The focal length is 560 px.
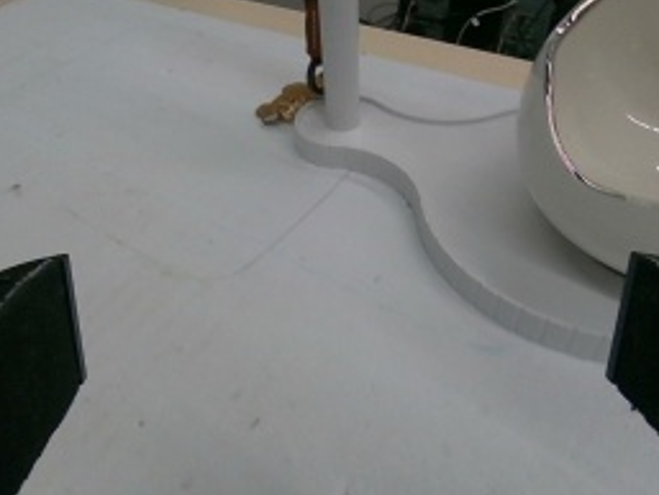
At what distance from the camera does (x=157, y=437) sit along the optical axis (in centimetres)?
20.5

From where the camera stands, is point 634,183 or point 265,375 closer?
point 265,375

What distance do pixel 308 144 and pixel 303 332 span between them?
12.7cm

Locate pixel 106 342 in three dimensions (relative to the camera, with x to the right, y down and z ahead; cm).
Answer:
(-9.8, 4.2, 23.8)

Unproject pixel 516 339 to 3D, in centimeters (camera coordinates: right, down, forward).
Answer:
(7.6, 3.8, 23.4)

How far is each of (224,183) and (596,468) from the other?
22.4cm

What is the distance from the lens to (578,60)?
9.47 inches

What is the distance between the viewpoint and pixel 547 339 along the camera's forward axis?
23.0 centimetres

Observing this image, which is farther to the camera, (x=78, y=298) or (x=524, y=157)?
(x=78, y=298)

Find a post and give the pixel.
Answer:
[334, 34]

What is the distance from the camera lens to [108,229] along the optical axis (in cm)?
29.2

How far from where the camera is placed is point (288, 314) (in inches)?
9.72

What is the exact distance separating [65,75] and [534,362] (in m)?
0.397

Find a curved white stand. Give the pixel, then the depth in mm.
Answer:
(457, 242), 258 mm

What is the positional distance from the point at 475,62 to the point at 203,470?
0.372m

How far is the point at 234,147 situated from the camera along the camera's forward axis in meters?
0.344

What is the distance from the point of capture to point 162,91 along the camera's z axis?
1.315 feet

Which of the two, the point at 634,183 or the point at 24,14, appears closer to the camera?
the point at 634,183

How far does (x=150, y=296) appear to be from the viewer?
256 millimetres
